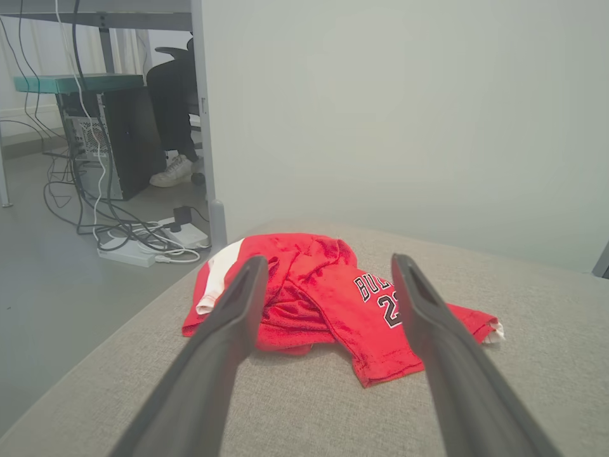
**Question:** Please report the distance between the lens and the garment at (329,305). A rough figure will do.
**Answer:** Looking through the camera, the garment at (329,305) is about 27 cm away.

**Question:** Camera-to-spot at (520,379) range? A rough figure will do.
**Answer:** From the lens, the spot at (520,379) is about 24 cm away.

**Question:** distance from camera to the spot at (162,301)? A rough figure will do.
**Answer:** From where the picture was taken, the spot at (162,301) is about 35 cm away.

